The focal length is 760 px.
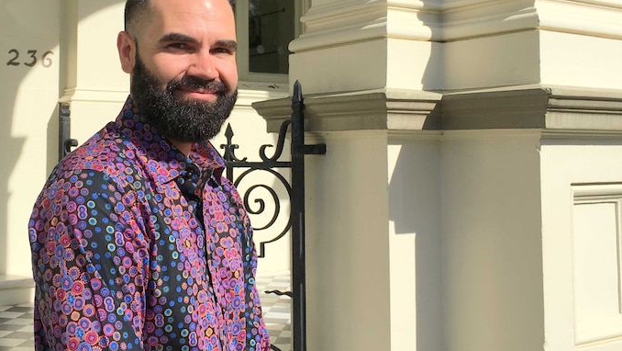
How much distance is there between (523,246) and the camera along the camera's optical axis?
2585 millimetres

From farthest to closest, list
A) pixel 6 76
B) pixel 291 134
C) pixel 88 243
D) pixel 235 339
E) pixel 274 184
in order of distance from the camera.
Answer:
pixel 274 184 > pixel 6 76 > pixel 291 134 > pixel 235 339 > pixel 88 243

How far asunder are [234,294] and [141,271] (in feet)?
1.04

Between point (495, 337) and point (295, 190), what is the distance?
0.92m

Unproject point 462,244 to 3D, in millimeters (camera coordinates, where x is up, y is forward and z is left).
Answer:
(-257, 2824, -562)

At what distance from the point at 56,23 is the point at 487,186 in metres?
5.32

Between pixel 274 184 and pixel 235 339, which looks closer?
pixel 235 339

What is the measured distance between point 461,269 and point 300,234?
621 millimetres

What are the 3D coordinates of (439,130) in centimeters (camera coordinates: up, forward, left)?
(17, 283, -48)

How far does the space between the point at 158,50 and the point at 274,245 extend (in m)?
6.51

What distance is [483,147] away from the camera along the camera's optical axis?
8.98 ft

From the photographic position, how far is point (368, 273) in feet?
9.22

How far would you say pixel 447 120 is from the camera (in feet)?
9.21

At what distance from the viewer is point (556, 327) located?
100 inches

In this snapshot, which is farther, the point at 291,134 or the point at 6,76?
the point at 6,76

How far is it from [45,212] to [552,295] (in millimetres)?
1814

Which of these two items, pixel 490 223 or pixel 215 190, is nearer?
pixel 215 190

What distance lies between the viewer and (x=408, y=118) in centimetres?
268

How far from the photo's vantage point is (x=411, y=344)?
2.80 meters

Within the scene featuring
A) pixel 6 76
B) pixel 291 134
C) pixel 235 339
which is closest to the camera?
pixel 235 339

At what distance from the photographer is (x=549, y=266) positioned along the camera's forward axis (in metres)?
2.54

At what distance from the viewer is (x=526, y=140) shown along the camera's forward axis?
256 centimetres

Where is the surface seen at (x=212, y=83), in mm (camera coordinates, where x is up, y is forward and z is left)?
(184, 1513, 196)
